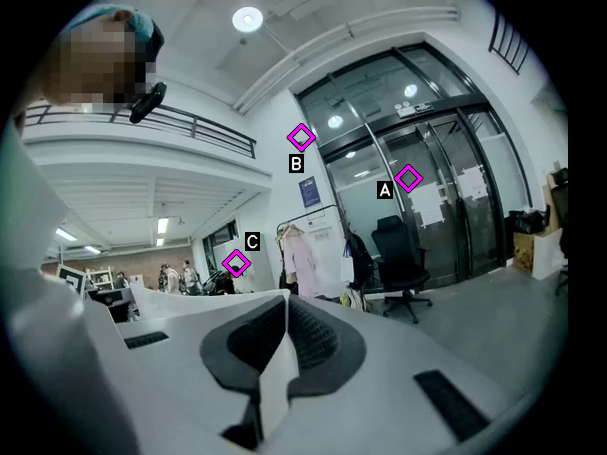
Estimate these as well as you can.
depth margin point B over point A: 0.62 metres
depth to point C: 2.76 metres
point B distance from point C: 2.83 metres
